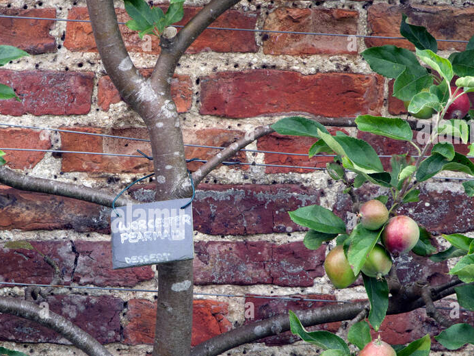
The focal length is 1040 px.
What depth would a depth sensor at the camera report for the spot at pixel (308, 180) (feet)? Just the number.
4.2
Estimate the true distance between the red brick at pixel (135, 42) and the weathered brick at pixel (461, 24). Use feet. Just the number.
1.3
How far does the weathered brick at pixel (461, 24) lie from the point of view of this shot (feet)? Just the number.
4.2
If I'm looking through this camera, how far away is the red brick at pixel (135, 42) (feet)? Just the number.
4.2
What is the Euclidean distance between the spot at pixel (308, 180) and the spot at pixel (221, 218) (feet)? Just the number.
0.4
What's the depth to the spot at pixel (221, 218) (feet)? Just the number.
4.2
